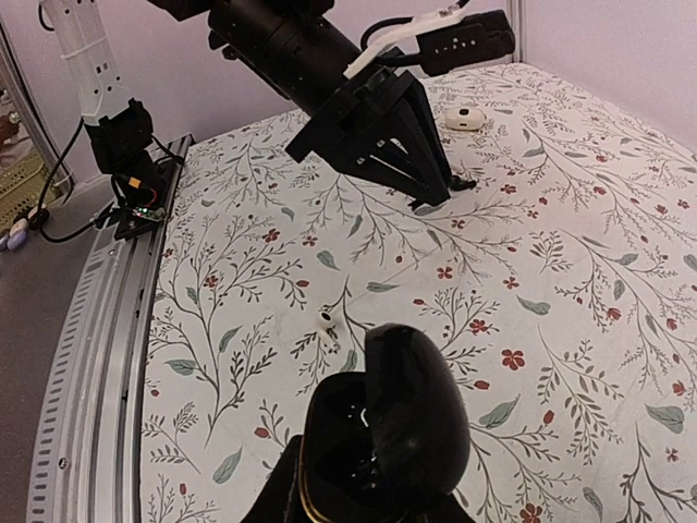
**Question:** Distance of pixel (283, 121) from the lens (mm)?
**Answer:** Maybe 603mm.

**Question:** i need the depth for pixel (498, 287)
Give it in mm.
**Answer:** 273mm or so.

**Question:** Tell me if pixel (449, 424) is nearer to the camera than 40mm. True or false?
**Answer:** False

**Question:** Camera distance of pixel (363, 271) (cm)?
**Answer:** 31.2cm.

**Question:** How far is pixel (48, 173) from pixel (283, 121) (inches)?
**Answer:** roughly 20.2in

